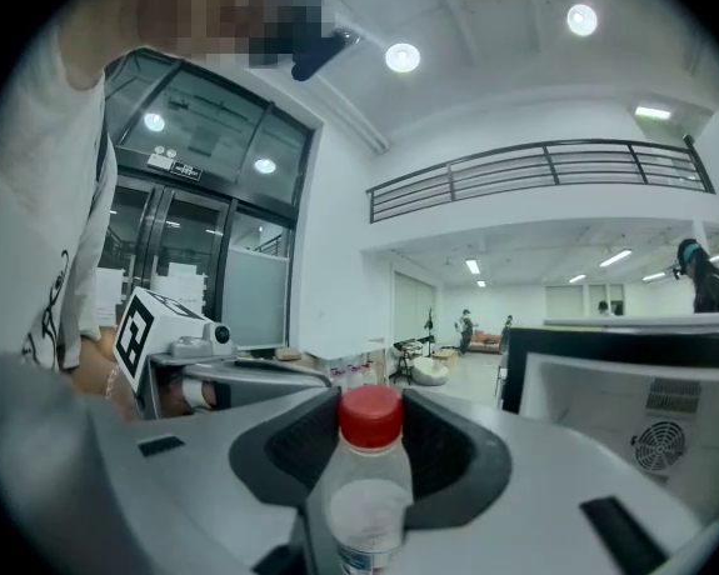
distance camera to pixel (412, 256): 4.50 meters
pixel (467, 143) z distance from camera: 2.44 meters
distance from camera to pixel (256, 155): 2.24 meters
pixel (331, 340) distance to camera: 2.83 meters
depth at pixel (329, 273): 2.84 meters
